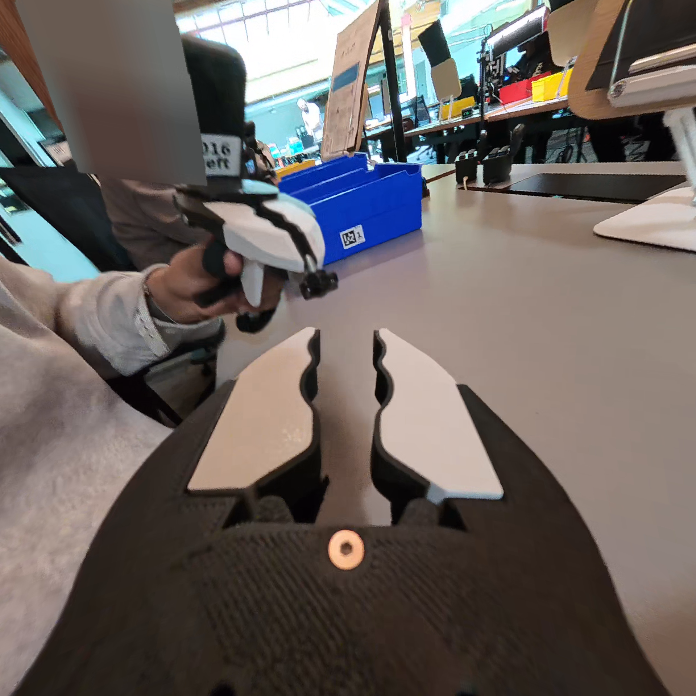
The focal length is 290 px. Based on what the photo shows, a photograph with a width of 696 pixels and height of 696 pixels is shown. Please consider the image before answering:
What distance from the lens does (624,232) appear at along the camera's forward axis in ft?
1.093

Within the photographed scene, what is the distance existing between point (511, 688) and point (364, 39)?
150.9 centimetres

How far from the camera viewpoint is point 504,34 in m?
1.639

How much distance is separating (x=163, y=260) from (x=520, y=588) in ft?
4.061

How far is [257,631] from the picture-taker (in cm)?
4.2

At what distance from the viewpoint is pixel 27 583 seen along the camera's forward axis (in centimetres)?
15.3

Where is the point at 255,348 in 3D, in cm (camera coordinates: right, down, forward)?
(-11.6, 0.1, 36.4)

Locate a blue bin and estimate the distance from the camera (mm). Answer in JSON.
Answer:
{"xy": [361, 211], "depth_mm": 484}

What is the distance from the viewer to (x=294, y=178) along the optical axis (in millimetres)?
854

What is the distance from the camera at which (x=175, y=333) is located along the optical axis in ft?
1.042

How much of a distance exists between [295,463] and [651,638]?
0.158 m

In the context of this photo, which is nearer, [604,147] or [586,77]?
[586,77]

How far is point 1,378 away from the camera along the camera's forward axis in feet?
0.665

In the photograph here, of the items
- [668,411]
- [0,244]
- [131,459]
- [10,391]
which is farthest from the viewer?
[0,244]

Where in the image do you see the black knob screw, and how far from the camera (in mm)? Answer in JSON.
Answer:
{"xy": [319, 283], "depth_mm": 161}

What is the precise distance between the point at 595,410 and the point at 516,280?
183 mm

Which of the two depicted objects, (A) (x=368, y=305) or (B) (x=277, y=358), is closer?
(B) (x=277, y=358)

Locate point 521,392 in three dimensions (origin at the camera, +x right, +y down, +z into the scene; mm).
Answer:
(126, 32, 212)

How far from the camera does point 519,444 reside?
75 mm
